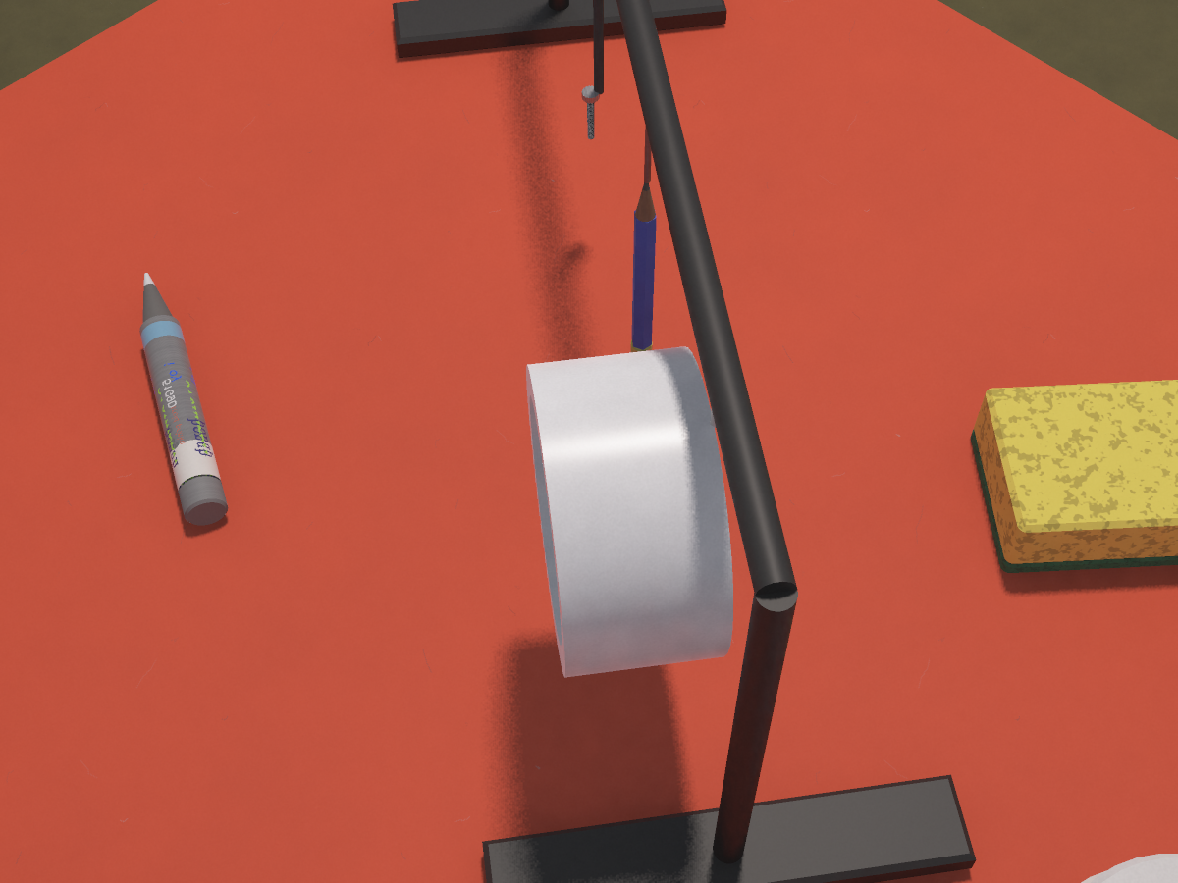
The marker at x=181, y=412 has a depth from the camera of 601 mm.
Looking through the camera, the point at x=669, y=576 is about 420 mm away.
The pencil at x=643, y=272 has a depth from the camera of 532 mm.
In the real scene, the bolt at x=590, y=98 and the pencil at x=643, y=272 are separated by 111 mm, point to point.
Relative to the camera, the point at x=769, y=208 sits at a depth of 682 mm.
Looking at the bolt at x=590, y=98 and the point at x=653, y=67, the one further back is the bolt at x=590, y=98.
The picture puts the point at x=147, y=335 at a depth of 626 mm.
